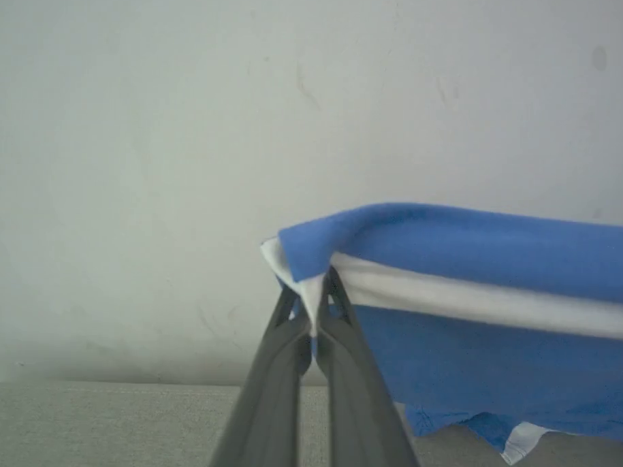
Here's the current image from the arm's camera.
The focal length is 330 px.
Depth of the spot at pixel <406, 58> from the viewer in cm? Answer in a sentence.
Measured from the camera, the spot at pixel <406, 58> is 23.0 centimeters away.
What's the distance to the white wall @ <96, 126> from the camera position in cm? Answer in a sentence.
The white wall @ <96, 126> appears at a camera distance of 27.6 centimeters.
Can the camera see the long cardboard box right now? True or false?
false
